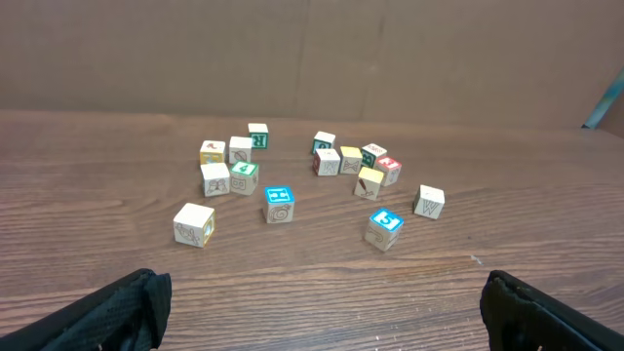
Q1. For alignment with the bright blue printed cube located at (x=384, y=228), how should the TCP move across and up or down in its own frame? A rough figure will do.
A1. 8 cm to the right, 13 cm down

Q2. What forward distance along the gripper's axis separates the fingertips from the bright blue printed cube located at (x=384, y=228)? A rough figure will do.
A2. 21 cm

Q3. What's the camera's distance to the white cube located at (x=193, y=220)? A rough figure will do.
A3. 31 cm

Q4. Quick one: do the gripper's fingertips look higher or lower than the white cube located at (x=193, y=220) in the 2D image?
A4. lower

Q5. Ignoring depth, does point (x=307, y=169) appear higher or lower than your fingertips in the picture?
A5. higher

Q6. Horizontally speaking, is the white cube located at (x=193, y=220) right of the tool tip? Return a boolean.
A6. false

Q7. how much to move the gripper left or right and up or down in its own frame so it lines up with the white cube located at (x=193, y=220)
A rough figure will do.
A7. 12 cm to the left, 10 cm down

